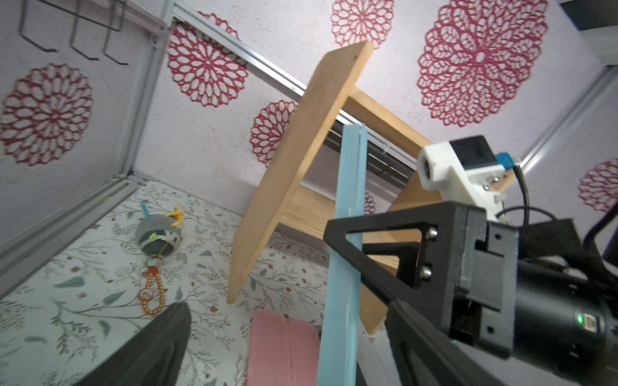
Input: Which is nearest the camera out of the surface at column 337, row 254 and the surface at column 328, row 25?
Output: Between the surface at column 337, row 254 and the surface at column 328, row 25, the lens is nearest to the surface at column 337, row 254.
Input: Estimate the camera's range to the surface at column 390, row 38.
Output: From the viewpoint of this photo, the surface at column 390, row 38 is 0.593 metres away.
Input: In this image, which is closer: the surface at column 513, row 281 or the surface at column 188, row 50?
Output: Comparing the surface at column 513, row 281 with the surface at column 188, row 50, the nearer to the camera is the surface at column 513, row 281.
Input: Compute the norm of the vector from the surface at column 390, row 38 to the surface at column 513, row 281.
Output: The real-world distance between the surface at column 390, row 38 and the surface at column 513, row 281 is approximately 0.672 metres.
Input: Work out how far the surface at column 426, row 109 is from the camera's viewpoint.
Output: From where the picture was taken, the surface at column 426, row 109 is about 0.689 metres away.
